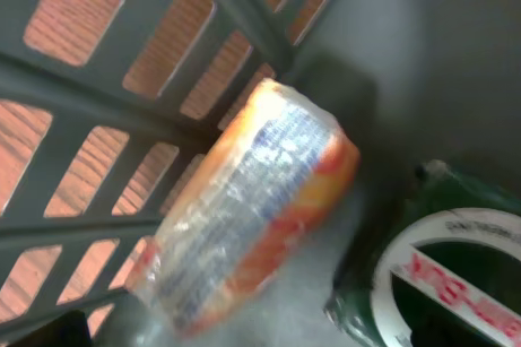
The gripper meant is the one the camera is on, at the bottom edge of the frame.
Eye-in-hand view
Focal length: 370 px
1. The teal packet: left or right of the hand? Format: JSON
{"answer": "right"}
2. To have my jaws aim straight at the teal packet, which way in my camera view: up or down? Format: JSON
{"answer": "up"}
